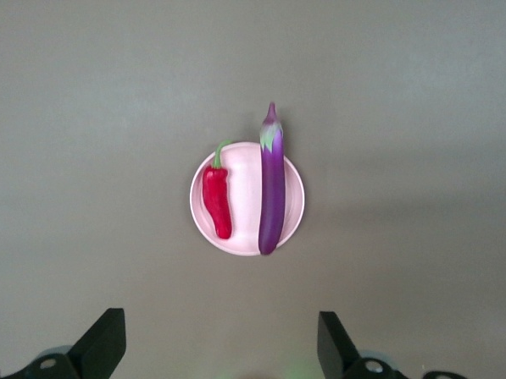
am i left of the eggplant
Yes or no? Yes
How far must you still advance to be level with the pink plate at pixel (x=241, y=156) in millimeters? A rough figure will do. 418 mm
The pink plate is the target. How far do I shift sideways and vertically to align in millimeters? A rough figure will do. Right 7 mm; up 112 mm
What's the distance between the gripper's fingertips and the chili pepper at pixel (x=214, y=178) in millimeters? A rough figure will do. 397 mm
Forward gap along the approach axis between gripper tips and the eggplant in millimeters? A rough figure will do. 366 mm
